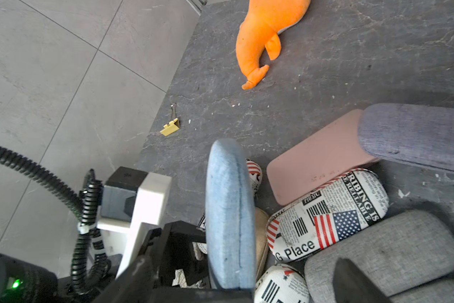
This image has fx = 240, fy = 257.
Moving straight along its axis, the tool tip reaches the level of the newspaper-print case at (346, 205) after 6.2 inches.
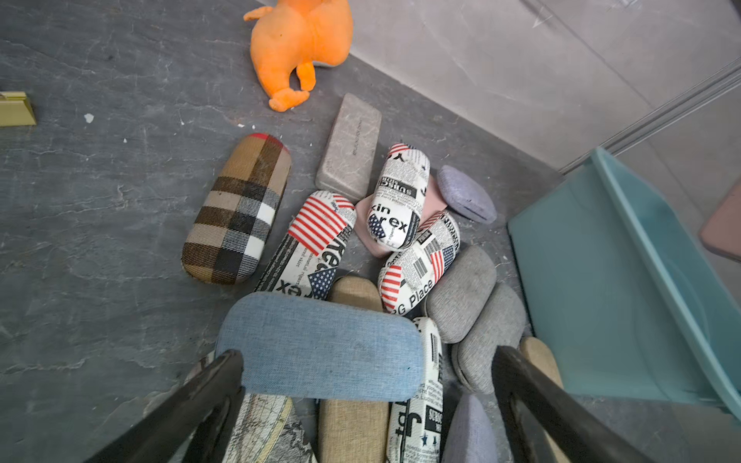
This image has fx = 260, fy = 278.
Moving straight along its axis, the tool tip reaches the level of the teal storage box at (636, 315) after 5.7 inches.
